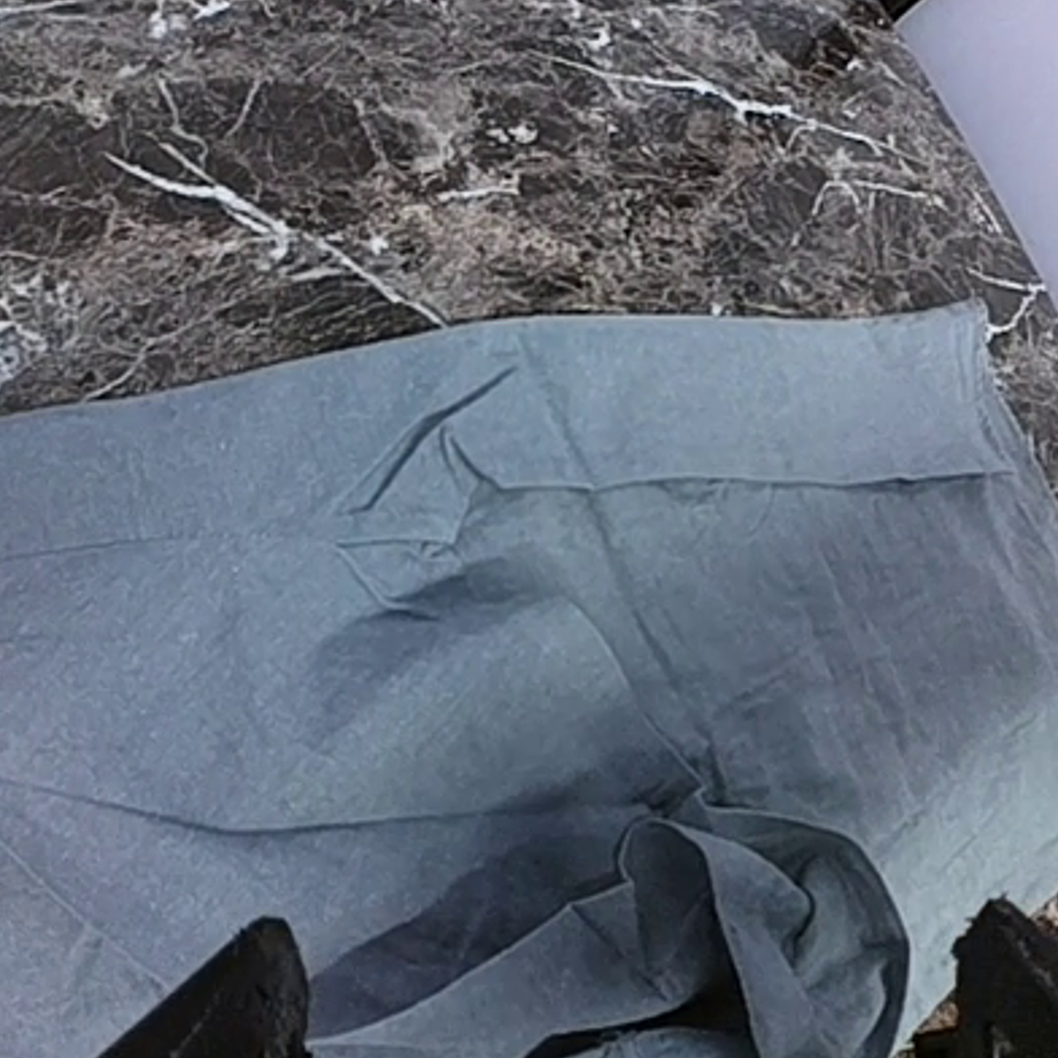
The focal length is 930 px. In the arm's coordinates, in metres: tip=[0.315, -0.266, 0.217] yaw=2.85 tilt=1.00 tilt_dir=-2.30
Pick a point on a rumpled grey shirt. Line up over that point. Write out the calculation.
Rumpled grey shirt: pixel (584, 608)
Going straight down, the gripper lands at: (263, 901)
Gap right in the image ≈ 0.106 m
Gap up in the image ≈ 0.110 m
Image right, in the arm's axes = (cos(yaw), sin(yaw)) = (cos(2.85), sin(2.85)) = (-0.958, 0.287)
Image up, in the arm's axes = (-sin(yaw), cos(yaw)) = (-0.287, -0.958)
Move = gap right * image right + gap up * image up = 0.106 * (-0.958, 0.287) + 0.110 * (-0.287, -0.958) = (-0.133, -0.075) m
New position = tip + move = (0.315, -0.266) + (-0.133, -0.075) = (0.182, -0.341) m
Distance to move = sqrt((-0.133)^2 + (-0.075)^2) = 0.153 m
Lined up to begin with (within 0.02 m)? 0.153 >= 0.02, so no
